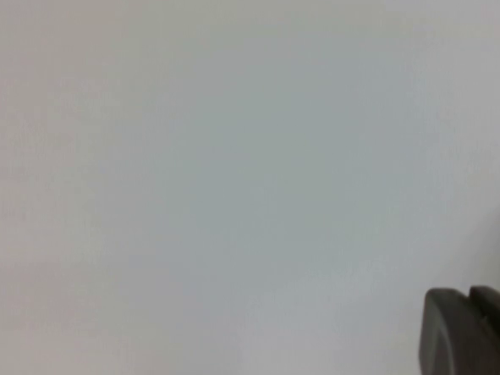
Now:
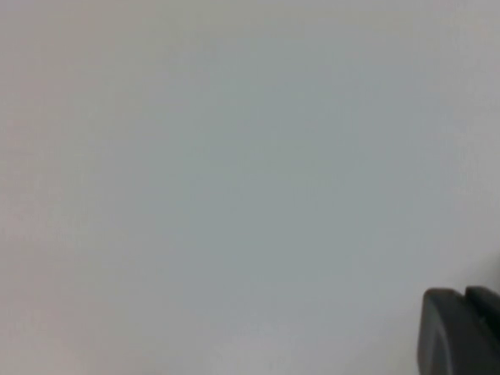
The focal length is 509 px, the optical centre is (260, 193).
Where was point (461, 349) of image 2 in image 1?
on the gripper
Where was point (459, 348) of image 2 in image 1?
on the gripper
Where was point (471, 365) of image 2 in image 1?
on the gripper
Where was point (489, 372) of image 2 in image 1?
on the gripper
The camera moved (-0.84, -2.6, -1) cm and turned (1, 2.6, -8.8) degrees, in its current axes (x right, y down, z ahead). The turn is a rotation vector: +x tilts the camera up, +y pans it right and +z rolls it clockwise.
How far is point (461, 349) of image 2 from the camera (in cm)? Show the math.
In image 1: it moves with the camera, so can't triangulate
Estimated depth ≈ 8.3 cm
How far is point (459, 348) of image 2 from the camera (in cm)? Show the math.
In image 1: it moves with the camera, so can't triangulate
Estimated depth ≈ 8.4 cm
